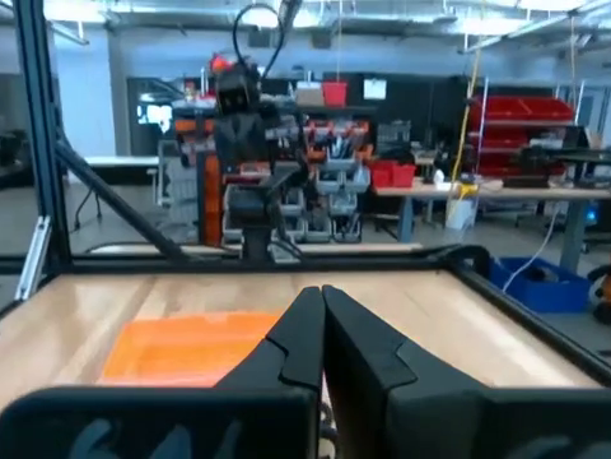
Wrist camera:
### How far does the camera sit from the spot at 586,175? Use metres. Answer in JSON.
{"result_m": 3.36}

### Is the spot at 353,65 further back in the scene than the spot at 503,339? Answer in JSON.
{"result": true}

### How far into the scene is the spot at 141,68, counting from the camera? Use metres. Answer in JSON.
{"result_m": 4.59}

